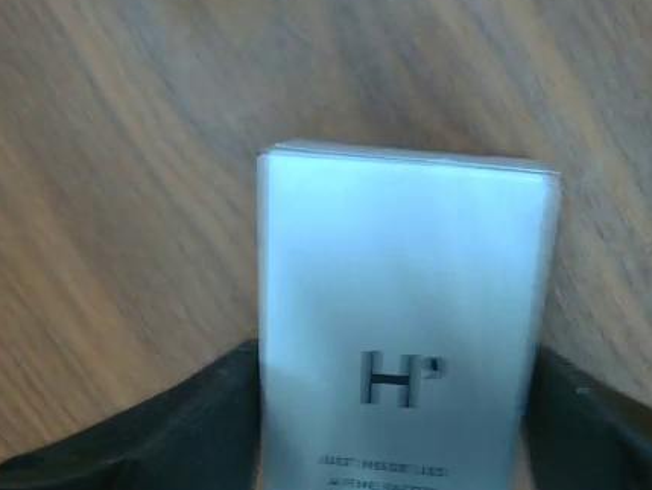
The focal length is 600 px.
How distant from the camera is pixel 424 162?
11.4cm

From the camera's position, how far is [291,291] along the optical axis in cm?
12.3

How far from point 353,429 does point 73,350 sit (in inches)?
3.62

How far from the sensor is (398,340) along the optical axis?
12.0 cm

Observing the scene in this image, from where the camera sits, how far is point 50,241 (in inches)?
6.68

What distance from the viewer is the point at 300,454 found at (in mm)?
131

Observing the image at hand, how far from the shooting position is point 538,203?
0.110 meters

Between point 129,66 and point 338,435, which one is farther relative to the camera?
point 129,66

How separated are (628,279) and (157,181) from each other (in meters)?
0.123

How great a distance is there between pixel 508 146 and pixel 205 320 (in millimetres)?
92

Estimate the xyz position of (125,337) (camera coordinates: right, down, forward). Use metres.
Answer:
(-0.055, 0.026, 0.172)

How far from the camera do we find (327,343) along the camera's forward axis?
4.87 inches

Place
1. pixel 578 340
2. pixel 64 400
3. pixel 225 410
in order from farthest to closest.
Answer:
1. pixel 64 400
2. pixel 578 340
3. pixel 225 410

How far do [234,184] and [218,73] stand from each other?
1.06 inches

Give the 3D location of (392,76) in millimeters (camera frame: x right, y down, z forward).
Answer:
(16, -40, 143)

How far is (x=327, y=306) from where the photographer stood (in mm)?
122

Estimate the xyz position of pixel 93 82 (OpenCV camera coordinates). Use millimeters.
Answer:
(-57, -40, 157)

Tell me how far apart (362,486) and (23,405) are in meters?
0.111

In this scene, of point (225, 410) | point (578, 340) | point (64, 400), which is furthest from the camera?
point (64, 400)

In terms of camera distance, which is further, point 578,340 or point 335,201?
point 578,340

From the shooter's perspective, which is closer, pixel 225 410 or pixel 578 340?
pixel 225 410

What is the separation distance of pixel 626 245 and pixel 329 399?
0.083 meters

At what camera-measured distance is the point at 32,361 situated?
180 mm
